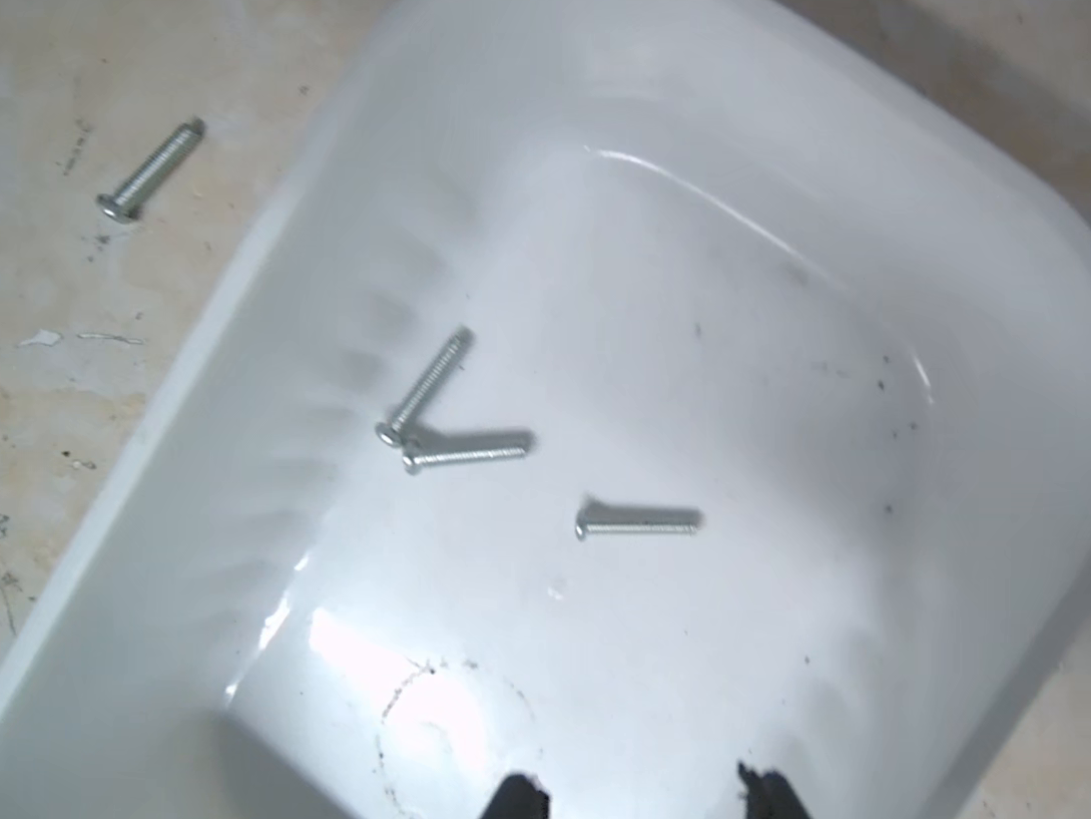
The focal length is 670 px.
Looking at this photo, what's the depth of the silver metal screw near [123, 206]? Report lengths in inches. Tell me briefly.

Maybe 7.8 inches.

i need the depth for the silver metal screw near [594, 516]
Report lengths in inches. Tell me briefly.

Maybe 7.3 inches.

